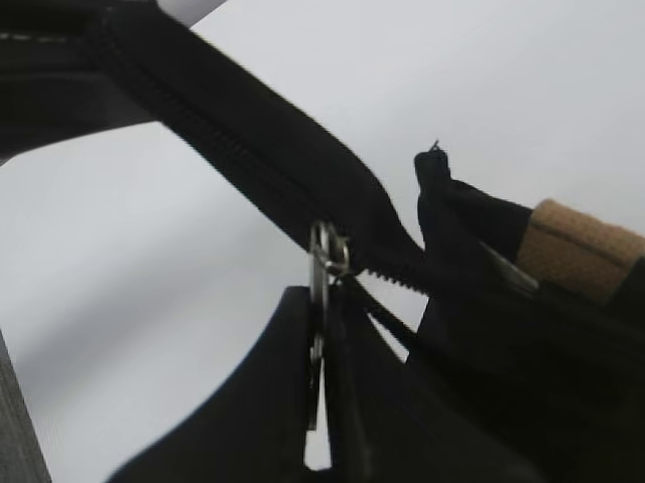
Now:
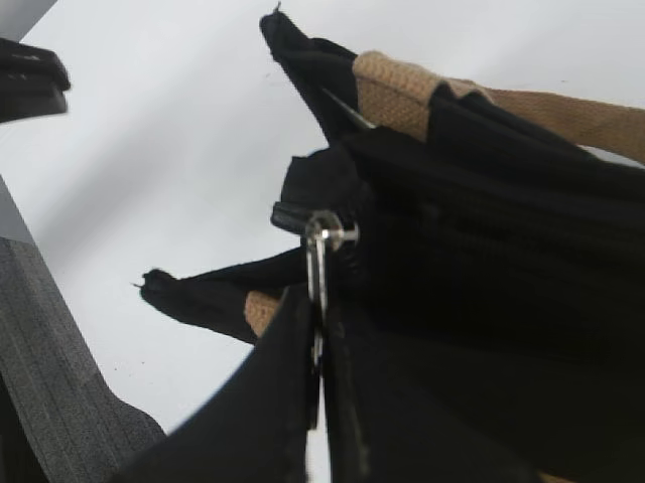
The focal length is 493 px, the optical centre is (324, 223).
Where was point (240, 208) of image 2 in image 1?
hidden
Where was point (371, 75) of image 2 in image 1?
[556, 226]
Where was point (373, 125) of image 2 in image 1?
[533, 279]
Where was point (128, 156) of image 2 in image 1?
[138, 270]
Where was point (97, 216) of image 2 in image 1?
[91, 339]
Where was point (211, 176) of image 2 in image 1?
[237, 301]
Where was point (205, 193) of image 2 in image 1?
[228, 320]
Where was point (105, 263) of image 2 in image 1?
[94, 398]
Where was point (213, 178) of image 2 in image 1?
[239, 303]
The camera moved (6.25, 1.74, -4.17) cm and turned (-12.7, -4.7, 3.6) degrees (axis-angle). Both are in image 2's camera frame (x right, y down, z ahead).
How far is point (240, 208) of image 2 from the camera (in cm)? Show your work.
In image 1: hidden, so can't triangulate
Depth by eye ≈ 39.9 cm
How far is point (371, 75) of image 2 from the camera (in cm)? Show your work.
In image 1: (556, 226)
Lens distortion: small
Corrected for the turn = (556, 226) rotated by (12.7, 4.7, -3.6) degrees = (611, 95)
Disparity in x = 611 - 371 = 240 px
Pixels from centre = 611 - 324 = 287 px
Depth = (focal length × move right - pixels from centre × move ahead) / disparity = (493 × 6.25 - 287 × (-4.17)) / 240 = (3081.25 - (-1196.79)) / 240 = 4278.04 / 240 = 17.8 cm
